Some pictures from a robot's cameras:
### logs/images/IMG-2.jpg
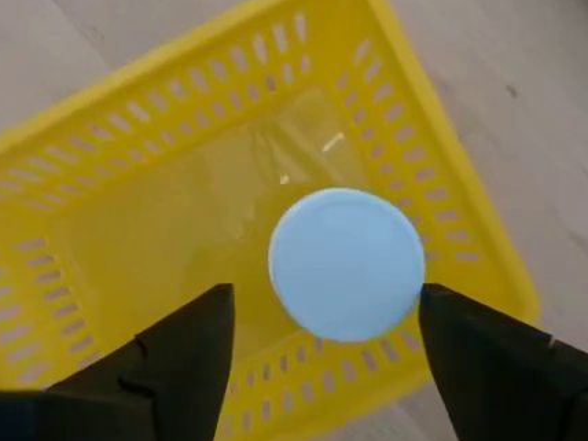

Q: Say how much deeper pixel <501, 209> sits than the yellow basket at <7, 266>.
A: approx. 2.6 cm
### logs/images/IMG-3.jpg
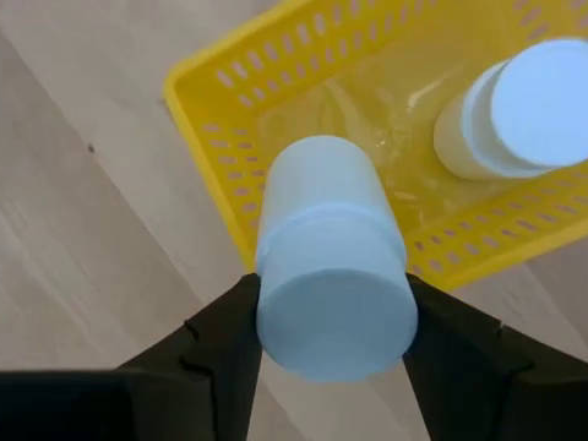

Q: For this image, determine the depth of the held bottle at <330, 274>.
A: approx. 8.1 cm
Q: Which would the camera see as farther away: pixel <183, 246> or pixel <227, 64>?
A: pixel <183, 246>
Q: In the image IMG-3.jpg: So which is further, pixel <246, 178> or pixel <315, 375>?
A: pixel <246, 178>
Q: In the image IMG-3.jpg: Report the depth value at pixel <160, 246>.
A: approx. 20.8 cm
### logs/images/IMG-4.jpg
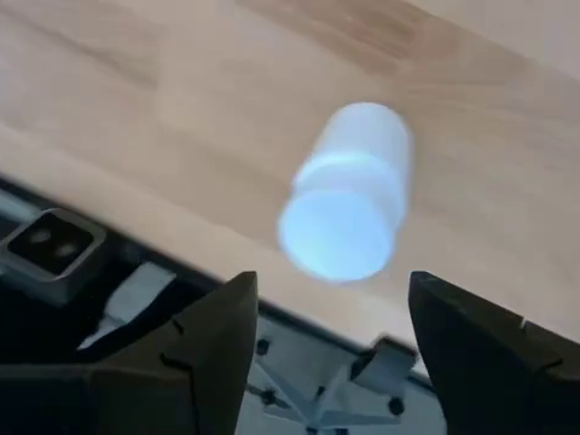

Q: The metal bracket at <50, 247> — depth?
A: approx. 23.2 cm
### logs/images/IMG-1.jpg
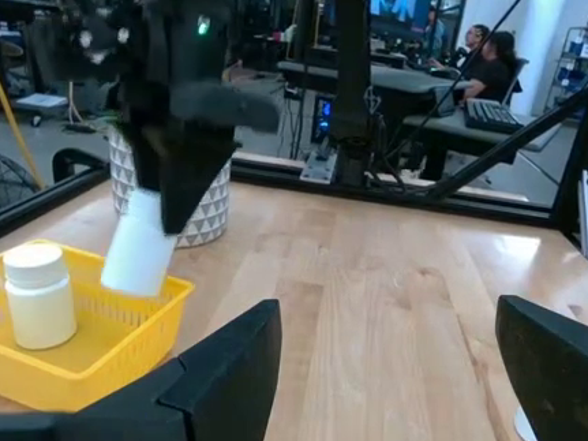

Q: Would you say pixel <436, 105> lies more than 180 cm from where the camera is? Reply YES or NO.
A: NO
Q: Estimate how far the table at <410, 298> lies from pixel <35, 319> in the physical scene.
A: approx. 33.8 cm
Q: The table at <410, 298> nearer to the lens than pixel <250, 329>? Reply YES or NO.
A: NO
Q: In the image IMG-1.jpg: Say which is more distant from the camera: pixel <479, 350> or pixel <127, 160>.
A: pixel <127, 160>
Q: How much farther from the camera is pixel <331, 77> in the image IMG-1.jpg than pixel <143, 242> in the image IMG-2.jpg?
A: 114.7 cm
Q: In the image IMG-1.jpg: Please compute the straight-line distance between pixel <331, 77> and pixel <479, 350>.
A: approx. 107.7 cm
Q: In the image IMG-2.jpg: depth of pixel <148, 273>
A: approx. 17.3 cm
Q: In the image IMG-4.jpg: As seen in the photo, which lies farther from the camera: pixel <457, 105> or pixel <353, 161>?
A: pixel <457, 105>
